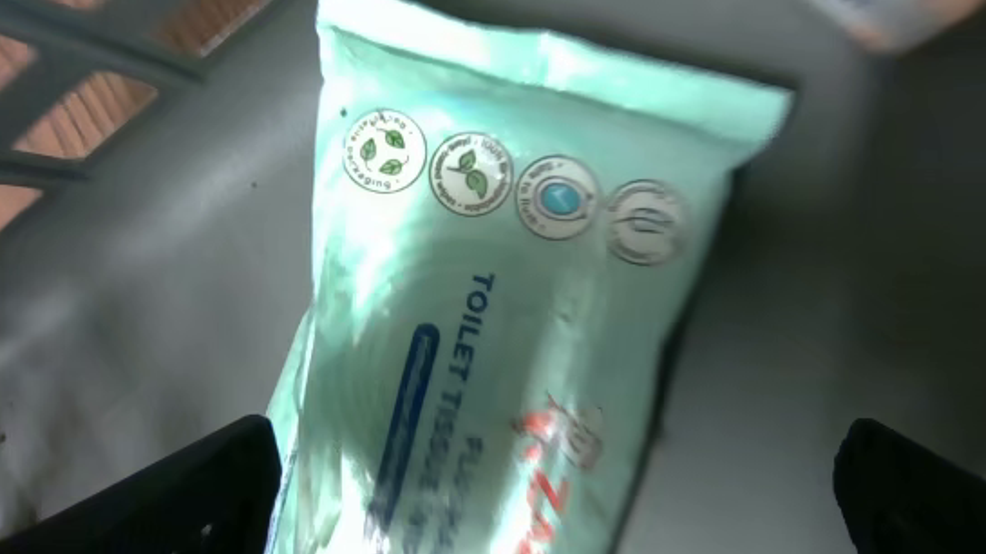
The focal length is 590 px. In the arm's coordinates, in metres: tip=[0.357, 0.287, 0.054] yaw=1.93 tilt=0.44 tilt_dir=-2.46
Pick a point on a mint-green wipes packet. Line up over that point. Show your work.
Mint-green wipes packet: pixel (530, 152)
Spot straight below the gripper: (556, 428)
Gap right in the picture: about -0.006 m
Gap up in the picture: about 0.049 m
Picture right, in the arm's axes = (cos(yaw), sin(yaw)) = (cos(1.93), sin(1.93)) = (-0.352, 0.936)
Picture up, in the arm's axes = (-sin(yaw), cos(yaw)) = (-0.936, -0.352)
Move = gap right * picture right + gap up * picture up = -0.006 * (-0.352, 0.936) + 0.049 * (-0.936, -0.352) = (-0.044, -0.023) m
Goal = tip + move = (0.357, 0.287) + (-0.044, -0.023) = (0.313, 0.264) m
Distance to move = sqrt((-0.044)^2 + (-0.023)^2) = 0.050 m
Already lined up (within 0.02 m)? 0.050 >= 0.02, so no
